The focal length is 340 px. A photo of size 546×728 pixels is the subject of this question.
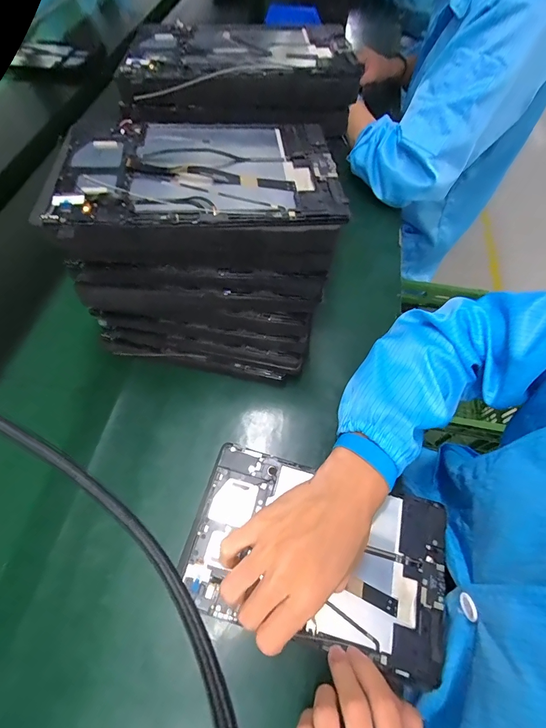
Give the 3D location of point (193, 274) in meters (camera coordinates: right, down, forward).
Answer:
(-0.074, -0.084, 0.322)

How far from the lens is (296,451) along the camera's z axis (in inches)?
16.36

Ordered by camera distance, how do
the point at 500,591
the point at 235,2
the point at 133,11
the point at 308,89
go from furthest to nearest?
the point at 133,11 > the point at 235,2 > the point at 308,89 > the point at 500,591

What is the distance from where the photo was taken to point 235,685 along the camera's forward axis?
0.313 m

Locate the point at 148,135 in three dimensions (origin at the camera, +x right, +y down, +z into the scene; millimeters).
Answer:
(-118, -217, 326)

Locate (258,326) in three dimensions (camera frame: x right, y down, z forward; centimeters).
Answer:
(-1.6, -4.2, 37.9)

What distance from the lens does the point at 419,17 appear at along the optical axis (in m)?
0.909

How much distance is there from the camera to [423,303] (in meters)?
0.954

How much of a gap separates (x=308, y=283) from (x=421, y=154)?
1.179ft

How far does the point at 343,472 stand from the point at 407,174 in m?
0.490

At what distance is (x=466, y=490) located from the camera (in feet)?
1.101

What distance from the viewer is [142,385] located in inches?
16.95

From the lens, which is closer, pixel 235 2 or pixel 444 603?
pixel 444 603

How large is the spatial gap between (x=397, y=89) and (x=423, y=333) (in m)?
0.707

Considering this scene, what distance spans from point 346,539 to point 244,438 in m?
0.185

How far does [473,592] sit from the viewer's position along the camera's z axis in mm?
279

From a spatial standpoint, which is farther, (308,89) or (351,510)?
(308,89)

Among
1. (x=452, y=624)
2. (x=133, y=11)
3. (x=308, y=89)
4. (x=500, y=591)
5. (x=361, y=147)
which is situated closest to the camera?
(x=500, y=591)

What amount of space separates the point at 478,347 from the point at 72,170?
0.414 meters

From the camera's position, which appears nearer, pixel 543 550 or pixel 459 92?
pixel 543 550

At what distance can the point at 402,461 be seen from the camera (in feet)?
1.018

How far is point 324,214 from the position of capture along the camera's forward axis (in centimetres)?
28.2

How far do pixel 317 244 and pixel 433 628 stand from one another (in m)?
0.358
